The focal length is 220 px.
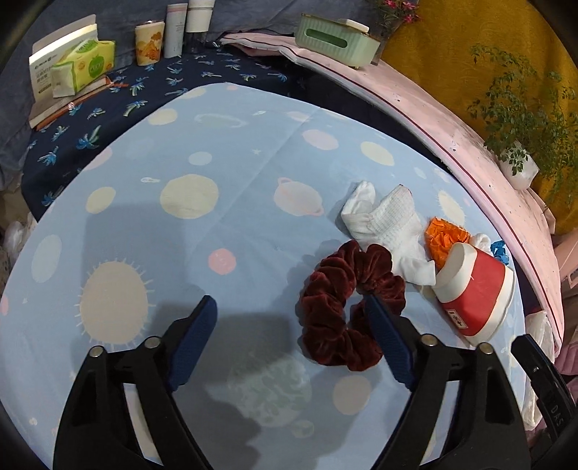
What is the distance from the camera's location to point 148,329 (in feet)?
0.362

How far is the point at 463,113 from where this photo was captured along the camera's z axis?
0.657 meters

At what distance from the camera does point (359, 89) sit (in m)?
0.372

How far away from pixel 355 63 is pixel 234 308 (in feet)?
1.894

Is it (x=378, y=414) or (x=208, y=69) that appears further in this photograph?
(x=208, y=69)

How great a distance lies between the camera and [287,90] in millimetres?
500

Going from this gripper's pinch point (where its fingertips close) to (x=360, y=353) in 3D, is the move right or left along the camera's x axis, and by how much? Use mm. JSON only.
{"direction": "right", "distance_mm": 42}

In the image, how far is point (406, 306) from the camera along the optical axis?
159 mm

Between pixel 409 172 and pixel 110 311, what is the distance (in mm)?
358

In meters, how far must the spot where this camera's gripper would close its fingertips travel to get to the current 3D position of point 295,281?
0.022

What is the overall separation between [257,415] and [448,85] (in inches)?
46.80

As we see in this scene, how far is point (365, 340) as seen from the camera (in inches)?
4.59

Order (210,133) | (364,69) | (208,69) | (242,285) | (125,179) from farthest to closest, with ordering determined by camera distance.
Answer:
(364,69) → (208,69) → (210,133) → (125,179) → (242,285)

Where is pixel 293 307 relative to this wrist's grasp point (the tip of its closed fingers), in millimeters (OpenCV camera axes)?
(3, 13, 11)

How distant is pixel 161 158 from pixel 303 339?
20.9 centimetres

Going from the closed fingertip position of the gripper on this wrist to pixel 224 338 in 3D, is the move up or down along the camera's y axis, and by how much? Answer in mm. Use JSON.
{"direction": "down", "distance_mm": 28}

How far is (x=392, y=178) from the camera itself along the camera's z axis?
248mm

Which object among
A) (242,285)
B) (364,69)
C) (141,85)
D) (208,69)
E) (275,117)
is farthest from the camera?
(364,69)

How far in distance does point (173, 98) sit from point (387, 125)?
41.0 centimetres

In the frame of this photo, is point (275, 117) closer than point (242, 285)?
No

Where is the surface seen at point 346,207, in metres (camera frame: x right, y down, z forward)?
(0.047, -0.022, 0.178)

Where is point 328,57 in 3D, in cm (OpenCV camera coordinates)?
(9.6, -43.7, 41.3)

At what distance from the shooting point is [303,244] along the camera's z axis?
0.553ft

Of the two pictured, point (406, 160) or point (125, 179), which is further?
point (406, 160)

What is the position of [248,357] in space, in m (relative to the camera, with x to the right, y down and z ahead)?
(-0.025, 0.074, 0.118)

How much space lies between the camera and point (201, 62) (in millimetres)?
431

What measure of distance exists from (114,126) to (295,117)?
0.278m
